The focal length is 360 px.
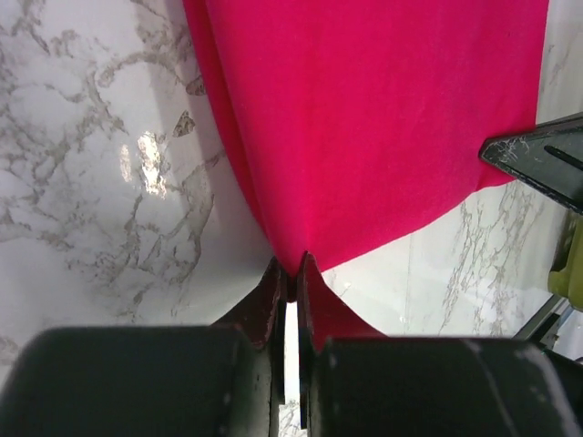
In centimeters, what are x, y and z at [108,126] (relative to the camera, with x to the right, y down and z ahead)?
(-5.3, -2.7, 10.0)

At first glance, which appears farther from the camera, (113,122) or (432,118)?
(432,118)

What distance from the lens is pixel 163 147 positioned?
11.1 centimetres

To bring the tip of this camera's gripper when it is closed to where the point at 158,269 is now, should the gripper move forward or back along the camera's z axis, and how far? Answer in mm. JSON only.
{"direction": "back", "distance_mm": 29}

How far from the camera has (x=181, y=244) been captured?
123 millimetres

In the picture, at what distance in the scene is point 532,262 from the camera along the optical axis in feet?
1.286

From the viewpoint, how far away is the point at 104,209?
10.5cm

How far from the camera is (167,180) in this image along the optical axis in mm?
114

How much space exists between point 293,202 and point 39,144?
3.27 inches

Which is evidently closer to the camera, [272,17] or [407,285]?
[272,17]

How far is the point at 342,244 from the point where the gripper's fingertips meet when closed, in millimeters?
31

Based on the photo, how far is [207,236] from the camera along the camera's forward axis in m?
0.129

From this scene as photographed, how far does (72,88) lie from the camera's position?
0.093m

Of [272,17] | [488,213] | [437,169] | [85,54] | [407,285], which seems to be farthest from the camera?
[488,213]

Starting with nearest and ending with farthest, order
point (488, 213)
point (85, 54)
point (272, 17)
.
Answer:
point (85, 54), point (272, 17), point (488, 213)

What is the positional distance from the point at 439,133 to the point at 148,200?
0.156 m

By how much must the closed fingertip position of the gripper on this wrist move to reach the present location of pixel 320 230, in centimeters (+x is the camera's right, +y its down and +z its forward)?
(1.2, -1.4, 0.8)

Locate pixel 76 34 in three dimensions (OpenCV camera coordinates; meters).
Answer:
(-0.056, -0.048, 0.090)

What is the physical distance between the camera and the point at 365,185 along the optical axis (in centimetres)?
16.9

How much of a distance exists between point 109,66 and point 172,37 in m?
0.020

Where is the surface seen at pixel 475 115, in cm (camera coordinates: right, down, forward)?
(10.8, -6.4, 21.5)

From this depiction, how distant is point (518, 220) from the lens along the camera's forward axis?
328 mm

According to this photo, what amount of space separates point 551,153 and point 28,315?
269 mm

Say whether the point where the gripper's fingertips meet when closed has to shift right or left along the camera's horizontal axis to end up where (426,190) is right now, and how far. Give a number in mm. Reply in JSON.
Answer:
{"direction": "right", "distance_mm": 76}

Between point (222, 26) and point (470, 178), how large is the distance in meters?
0.185

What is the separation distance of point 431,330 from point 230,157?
0.216 meters

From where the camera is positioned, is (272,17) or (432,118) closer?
(272,17)
